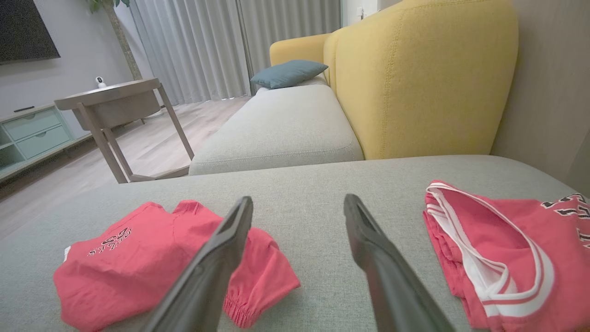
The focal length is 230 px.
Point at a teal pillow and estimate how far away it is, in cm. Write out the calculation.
Location: (293, 72)
Edge pixels: (257, 83), (322, 63)
Size in pixels = sqrt((322 - 257)^2 + (83 - 63)^2) = 68 px
Real size ≈ 52.0 cm
Distance from the camera = focal length * real size / size in pixels = 230 * 52.0 / 68 = 175.9 cm
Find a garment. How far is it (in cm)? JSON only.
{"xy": [510, 243], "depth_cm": 23.3}
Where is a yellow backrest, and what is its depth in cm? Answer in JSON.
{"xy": [421, 61], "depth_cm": 48.0}
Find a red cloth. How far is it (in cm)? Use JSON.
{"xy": [117, 273], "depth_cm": 23.6}
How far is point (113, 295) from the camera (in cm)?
23.6
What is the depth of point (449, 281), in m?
0.229
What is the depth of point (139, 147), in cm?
207.0
